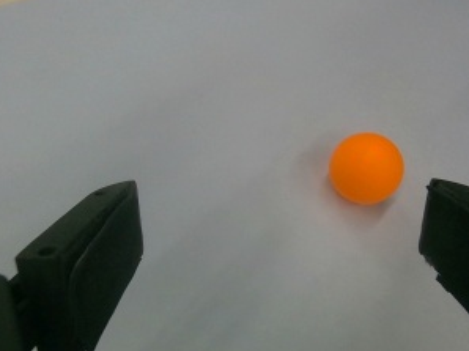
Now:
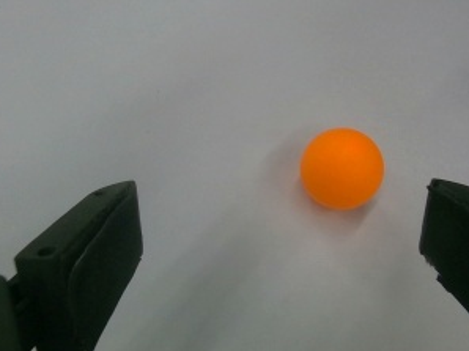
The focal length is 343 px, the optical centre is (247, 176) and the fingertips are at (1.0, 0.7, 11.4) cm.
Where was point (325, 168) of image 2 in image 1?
[351, 167]
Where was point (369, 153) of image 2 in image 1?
[390, 155]
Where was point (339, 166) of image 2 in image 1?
[364, 165]
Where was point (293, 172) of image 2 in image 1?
[321, 171]
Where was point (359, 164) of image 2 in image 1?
[381, 165]
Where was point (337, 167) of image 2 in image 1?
[363, 167]
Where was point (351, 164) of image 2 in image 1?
[374, 165]
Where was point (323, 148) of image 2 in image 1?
[349, 150]
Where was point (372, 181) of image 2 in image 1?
[393, 180]
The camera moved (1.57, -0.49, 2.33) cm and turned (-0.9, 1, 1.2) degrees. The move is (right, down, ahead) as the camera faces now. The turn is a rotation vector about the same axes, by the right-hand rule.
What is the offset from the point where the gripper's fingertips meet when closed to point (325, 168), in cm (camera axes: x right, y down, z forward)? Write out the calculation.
In image 1: (351, 167)
Lens distortion: small
With the camera's turn undone = (351, 167) rotated by (0.9, -1, -1.2) degrees = (344, 160)
Parallax in x = 344 - 325 = 19 px
Pixels from centre = 344 - 247 = 97 px
Depth = (focal length · move right - pixels from centre · move ahead) / parallax = (343 · 1.57 - 97 · 2.33) / 19 = (538.51 - 226.01) / 19 = 312.5 / 19 = 16.4 cm
Right of the camera = (x - centre x) · depth / focal length = (325 - 247) · 16.4 / 343 = 3.7 cm
Down from the camera = (y - centre y) · depth / focal length = (168 - 176) · 16.4 / 343 = -0.4 cm
From the fingertips = (right, down, depth) - fingertips = (3.7, -0.4, 16.4) - (1.0, 0.7, 11.4) = (2.7, -1.1, 5.0) cm
Would closing now pinch that exact spot? no
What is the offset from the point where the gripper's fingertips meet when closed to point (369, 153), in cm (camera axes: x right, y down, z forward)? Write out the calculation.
In image 1: (390, 155)
Lens distortion: small
With the camera's turn undone = (390, 155) rotated by (0.9, -1, -1.2) degrees = (383, 147)
Parallax in x = 383 - 369 = 14 px
Pixels from centre = 383 - 247 = 136 px
Depth = (focal length · move right - pixels from centre · move ahead) / parallax = (343 · 1.57 - 136 · 2.33) / 14 = (538.51 - 316.88) / 14 = 221.63 / 14 = 15.8 cm
Right of the camera = (x - centre x) · depth / focal length = (369 - 247) · 15.8 / 343 = 5.6 cm
Down from the camera = (y - centre y) · depth / focal length = (153 - 176) · 15.8 / 343 = -1.1 cm
From the fingertips = (right, down, depth) - fingertips = (5.6, -1.1, 15.8) - (1.0, 0.7, 11.4) = (4.6, -1.8, 4.4) cm
Would closing now pinch that exact spot? no
